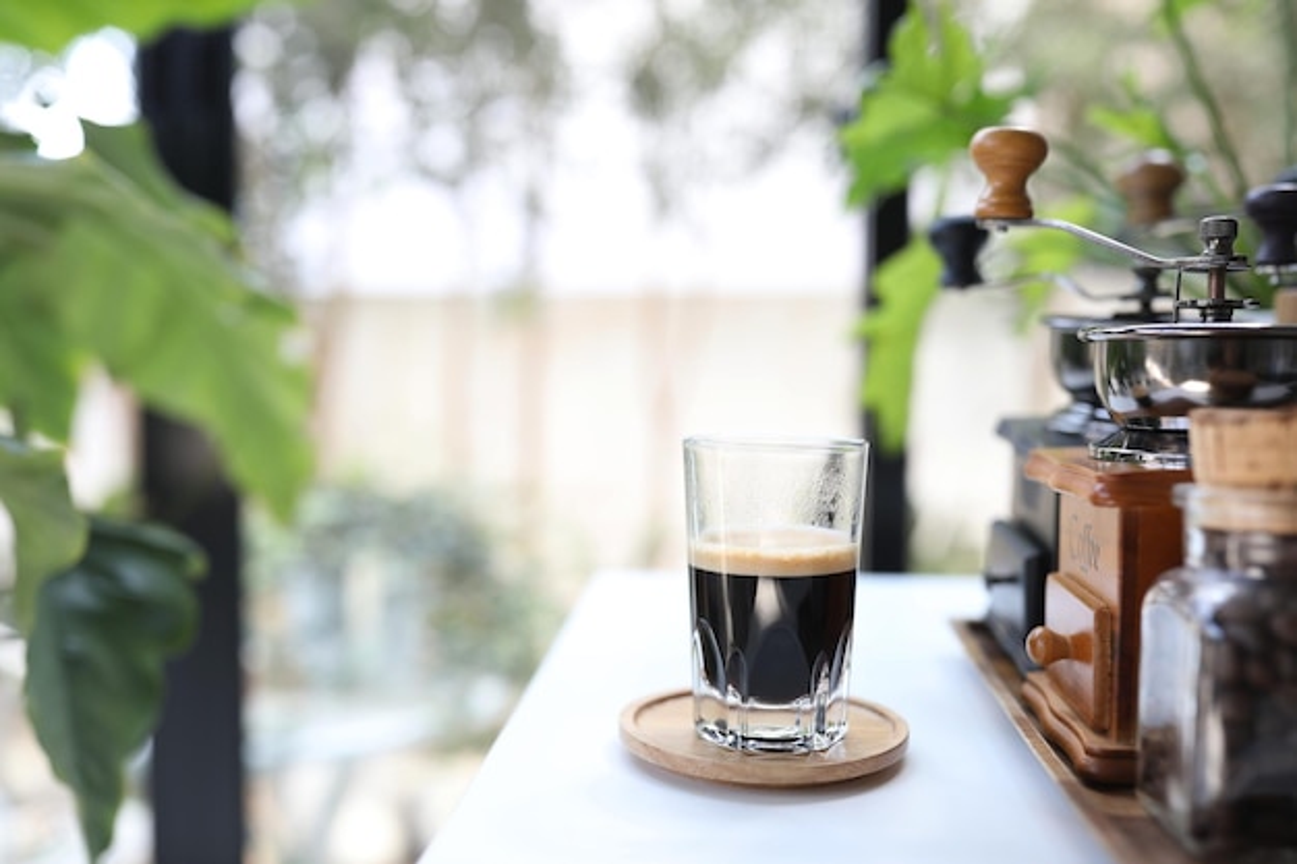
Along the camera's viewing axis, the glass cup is 0.613 m out.
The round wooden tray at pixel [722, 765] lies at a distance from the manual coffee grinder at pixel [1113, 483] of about 0.145 m.
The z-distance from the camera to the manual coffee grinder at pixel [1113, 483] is 0.565 m.
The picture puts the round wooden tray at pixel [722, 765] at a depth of 0.585 m.
